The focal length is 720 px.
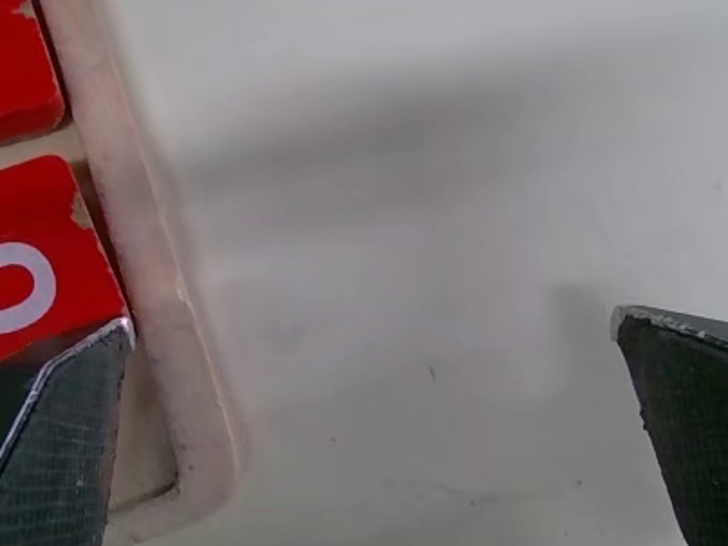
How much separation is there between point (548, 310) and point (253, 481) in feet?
0.189

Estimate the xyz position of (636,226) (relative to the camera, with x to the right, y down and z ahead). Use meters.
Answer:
(0.049, -0.008, 0.135)

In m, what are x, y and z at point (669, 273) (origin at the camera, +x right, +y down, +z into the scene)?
(0.055, 0.000, 0.133)

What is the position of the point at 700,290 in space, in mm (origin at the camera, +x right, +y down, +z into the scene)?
(60, 3, 133)

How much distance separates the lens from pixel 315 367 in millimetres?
114

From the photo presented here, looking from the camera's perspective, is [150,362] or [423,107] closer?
[150,362]

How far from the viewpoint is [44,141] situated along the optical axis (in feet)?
0.371

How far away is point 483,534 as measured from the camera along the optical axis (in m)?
0.112

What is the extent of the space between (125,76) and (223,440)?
65 millimetres

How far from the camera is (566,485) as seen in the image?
11.6cm

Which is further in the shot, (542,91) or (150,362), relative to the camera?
(542,91)

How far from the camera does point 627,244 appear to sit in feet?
0.437

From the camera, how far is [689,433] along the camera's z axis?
9.0 centimetres

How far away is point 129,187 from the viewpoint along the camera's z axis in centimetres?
11.3

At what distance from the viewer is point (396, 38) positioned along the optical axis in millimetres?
137

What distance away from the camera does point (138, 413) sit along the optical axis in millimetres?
103

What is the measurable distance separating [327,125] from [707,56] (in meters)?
0.081

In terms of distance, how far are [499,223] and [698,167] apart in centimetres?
4.3

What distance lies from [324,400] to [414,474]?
0.060 ft

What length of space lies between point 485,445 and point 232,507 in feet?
0.135
